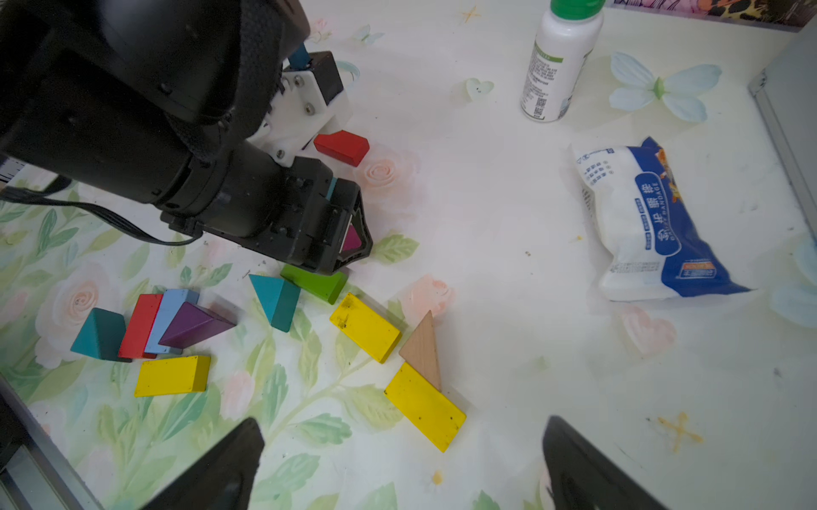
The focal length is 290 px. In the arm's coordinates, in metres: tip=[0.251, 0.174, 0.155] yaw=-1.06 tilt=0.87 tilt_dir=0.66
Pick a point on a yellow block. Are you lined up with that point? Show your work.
Yellow block: pixel (424, 406)
Spot straight below the gripper: (432, 409)
Offset right in the image ≈ -0.006 m
Offset up in the image ≈ 0.001 m
Image right, in the arm's axes = (cos(yaw), sin(yaw)) = (cos(-1.06), sin(-1.06)) = (0.489, -0.872)
Image up, in the arm's axes = (-sin(yaw), cos(yaw)) = (0.872, 0.489)
Move = offset right × image right + offset up × image up = -0.006 × (0.489, -0.872) + 0.001 × (0.872, 0.489) = (-0.002, 0.006) m
New position = tip + move = (0.251, 0.174) + (-0.002, 0.006) = (0.249, 0.180) m
Length of the move = √((-0.002)² + 0.006²) = 0.006 m
Lined up (within 0.02 m)? 0.006 < 0.02, so yes
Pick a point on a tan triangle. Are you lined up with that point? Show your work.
Tan triangle: pixel (422, 349)
Spot straight below the gripper: (432, 409)
Offset right in the image ≈ -0.005 m
Offset up in the image ≈ 0.040 m
Image right, in the arm's axes = (cos(yaw), sin(yaw)) = (cos(-1.06), sin(-1.06)) = (0.489, -0.872)
Image up, in the arm's axes = (-sin(yaw), cos(yaw)) = (0.872, 0.489)
Move = offset right × image right + offset up × image up = -0.005 × (0.489, -0.872) + 0.040 × (0.872, 0.489) = (0.032, 0.024) m
New position = tip + move = (0.251, 0.174) + (0.032, 0.024) = (0.283, 0.198) m
Length of the move = √(0.032² + 0.024²) = 0.040 m
Lined up (within 0.02 m)? 0.040 ≥ 0.02, so no
